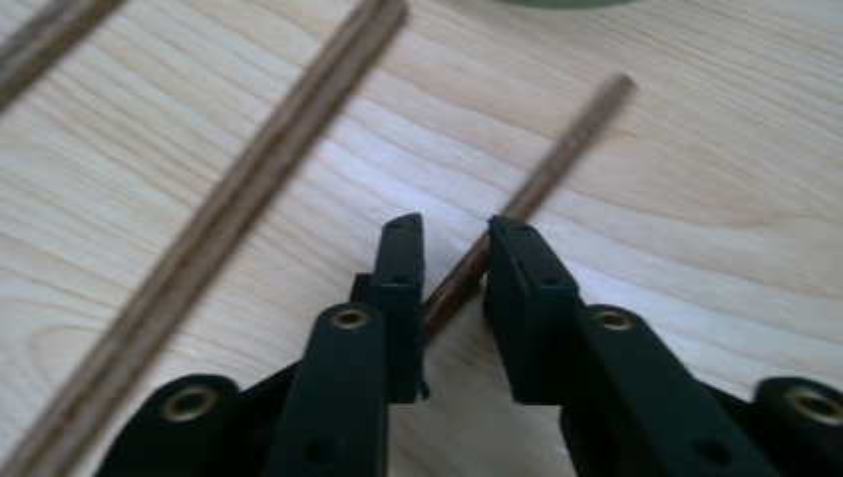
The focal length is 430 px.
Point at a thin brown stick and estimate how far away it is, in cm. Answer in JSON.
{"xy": [86, 402], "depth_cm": 9.9}
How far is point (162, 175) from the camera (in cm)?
12.1
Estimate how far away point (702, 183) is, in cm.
12.7
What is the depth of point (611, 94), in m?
0.136
